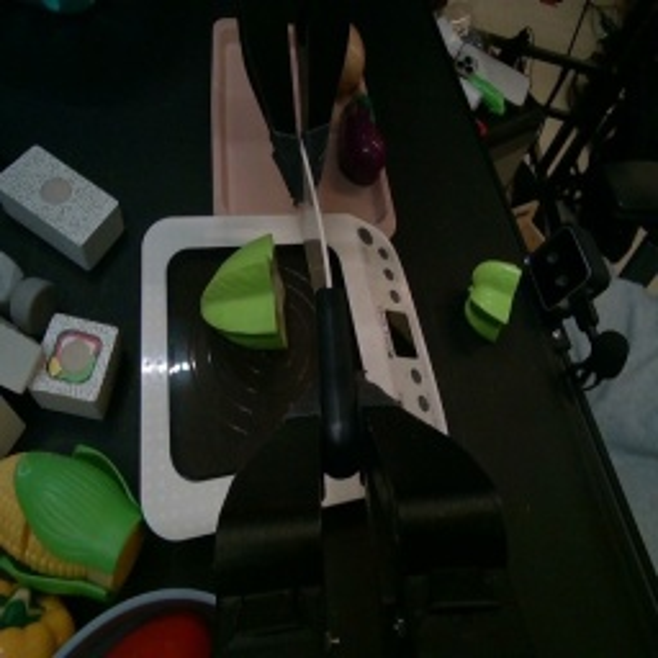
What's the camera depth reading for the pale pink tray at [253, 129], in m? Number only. 0.347
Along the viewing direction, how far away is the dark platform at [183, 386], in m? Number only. 0.218
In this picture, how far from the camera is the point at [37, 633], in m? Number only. 0.163
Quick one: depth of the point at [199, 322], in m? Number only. 0.235
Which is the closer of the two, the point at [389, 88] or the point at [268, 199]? point at [268, 199]
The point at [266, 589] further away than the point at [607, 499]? no
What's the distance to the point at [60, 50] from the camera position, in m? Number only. 0.336
